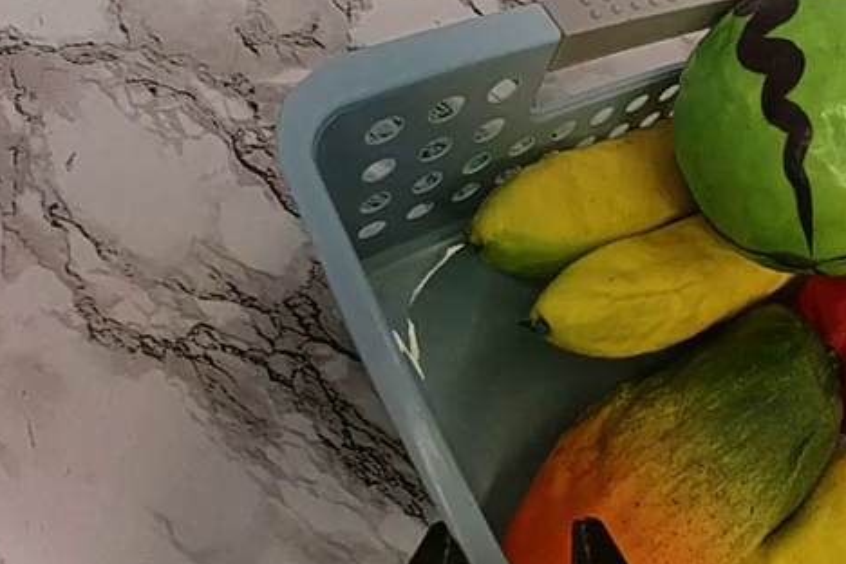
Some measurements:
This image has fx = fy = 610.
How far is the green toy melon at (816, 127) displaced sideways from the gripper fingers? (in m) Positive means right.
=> 0.062
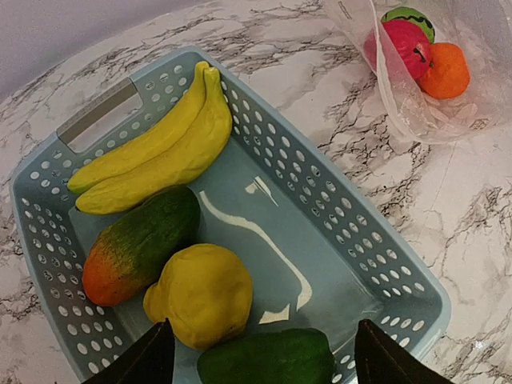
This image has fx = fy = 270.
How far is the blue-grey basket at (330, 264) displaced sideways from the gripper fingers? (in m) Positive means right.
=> 0.057
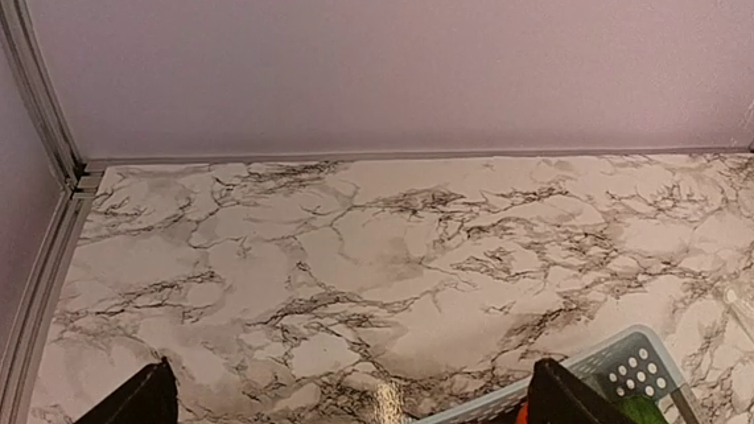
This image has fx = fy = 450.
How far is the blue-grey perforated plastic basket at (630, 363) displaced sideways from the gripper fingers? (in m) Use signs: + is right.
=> 0.234
